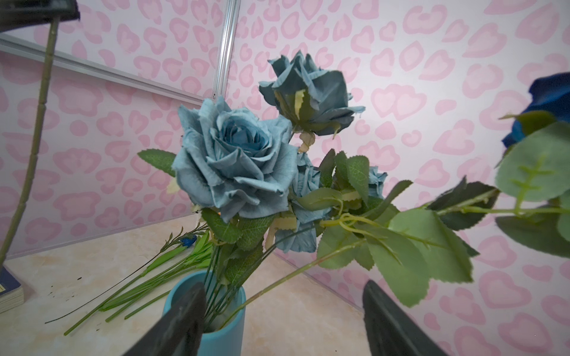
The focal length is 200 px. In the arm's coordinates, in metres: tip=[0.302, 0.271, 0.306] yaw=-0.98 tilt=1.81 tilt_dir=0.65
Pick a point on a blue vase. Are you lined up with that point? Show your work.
Blue vase: at (220, 343)
Where the gripper would land if lowered straight down: below the picture
Gap right in the picture ≈ -0.029 m
Gap up in the picture ≈ 0.052 m
Picture right, in the arm's axes = (cos(yaw), sin(yaw)) = (cos(-0.98), sin(-0.98)) = (0.557, -0.830)
Picture up, in the arm's axes = (-sin(yaw), cos(yaw)) = (0.830, 0.557)
Move = gap right × picture right + gap up × picture up = -0.029 × (0.557, -0.830) + 0.052 × (0.830, 0.557) = (0.027, 0.053) m
New position = tip + move = (0.302, 0.271) + (0.027, 0.053) = (0.329, 0.324) m
Length of the move = √(0.027² + 0.053²) = 0.059 m
Lined up (within 0.02 m)? 0.059 ≥ 0.02, so no
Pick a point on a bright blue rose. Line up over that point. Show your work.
Bright blue rose: at (234, 166)
Where the gripper would land if lowered straight down: below the picture
Gap right in the picture ≈ -0.039 m
Gap up in the picture ≈ 0.039 m
Picture right, in the arm's axes = (cos(yaw), sin(yaw)) = (cos(-0.98), sin(-0.98)) = (0.557, -0.830)
Picture up, in the arm's axes = (-sin(yaw), cos(yaw)) = (0.830, 0.557)
Move = gap right × picture right + gap up × picture up = -0.039 × (0.557, -0.830) + 0.039 × (0.830, 0.557) = (0.011, 0.054) m
New position = tip + move = (0.302, 0.271) + (0.011, 0.054) = (0.313, 0.325) m
Length of the move = √(0.011² + 0.054²) = 0.055 m
Lined up before the move (within 0.02 m)? 0.055 ≥ 0.02, so no
